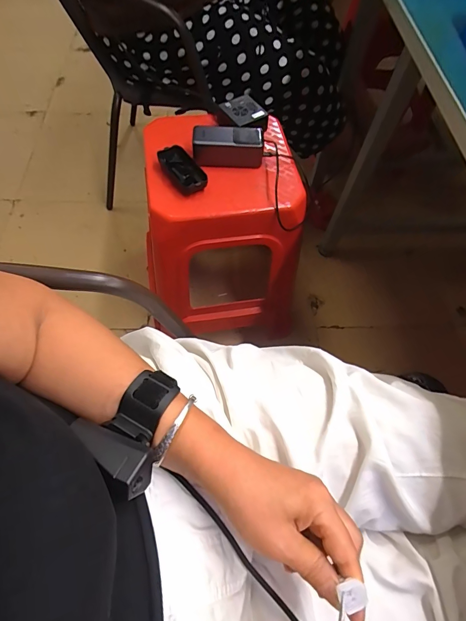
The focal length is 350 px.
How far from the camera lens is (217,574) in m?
0.28

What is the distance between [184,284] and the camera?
0.78 m

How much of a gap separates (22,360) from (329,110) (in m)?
0.99

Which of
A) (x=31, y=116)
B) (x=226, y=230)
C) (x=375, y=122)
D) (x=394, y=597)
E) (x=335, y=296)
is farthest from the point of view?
(x=31, y=116)

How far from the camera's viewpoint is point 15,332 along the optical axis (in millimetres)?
254

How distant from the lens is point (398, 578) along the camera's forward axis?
32.4 centimetres

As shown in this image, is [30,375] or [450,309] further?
[450,309]

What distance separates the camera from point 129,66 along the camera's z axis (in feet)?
3.19

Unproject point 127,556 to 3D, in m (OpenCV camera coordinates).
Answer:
(-0.070, 0.163, 0.229)

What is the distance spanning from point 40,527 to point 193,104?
1055 mm

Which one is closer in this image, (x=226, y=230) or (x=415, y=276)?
(x=226, y=230)

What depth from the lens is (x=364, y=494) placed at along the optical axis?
32.7cm

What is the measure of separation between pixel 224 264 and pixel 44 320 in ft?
3.01

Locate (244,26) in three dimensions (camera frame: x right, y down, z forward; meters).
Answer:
(0.027, -0.687, 0.837)

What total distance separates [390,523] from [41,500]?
12.93 inches

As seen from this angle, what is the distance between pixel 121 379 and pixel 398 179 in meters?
1.37

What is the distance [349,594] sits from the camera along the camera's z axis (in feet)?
0.75

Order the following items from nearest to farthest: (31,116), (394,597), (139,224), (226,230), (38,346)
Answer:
(38,346) → (394,597) → (226,230) → (139,224) → (31,116)

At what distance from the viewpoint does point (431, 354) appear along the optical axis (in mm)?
1044

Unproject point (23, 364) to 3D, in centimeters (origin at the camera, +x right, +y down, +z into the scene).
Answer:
(-15.9, 4.1, 26.2)

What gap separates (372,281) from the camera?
45.42 inches

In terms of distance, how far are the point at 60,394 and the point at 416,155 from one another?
1.40 metres

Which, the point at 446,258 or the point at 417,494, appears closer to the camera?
the point at 417,494
